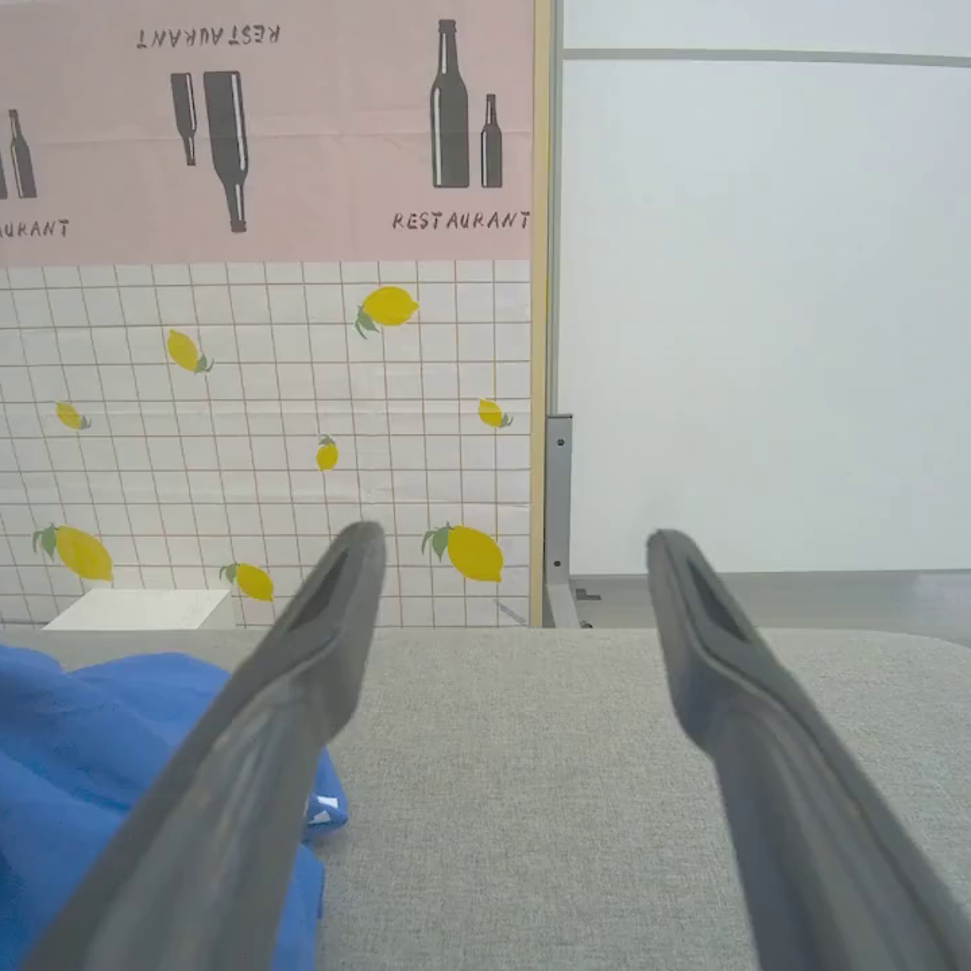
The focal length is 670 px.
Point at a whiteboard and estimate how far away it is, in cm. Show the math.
Location: (913, 267)
Opposite edges: (930, 568), (934, 68)
Apparent size = sqrt((934 - 930)^2 + (568 - 68)^2) = 500 px
Actual size ≈ 77.3 cm
Distance = focal length * actual size / apparent size = 670 * 77.3 / 500 = 103.6 cm
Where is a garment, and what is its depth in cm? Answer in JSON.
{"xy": [20, 753], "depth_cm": 18.2}
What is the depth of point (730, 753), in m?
0.08
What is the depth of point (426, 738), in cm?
36.1
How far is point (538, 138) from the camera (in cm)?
80.9
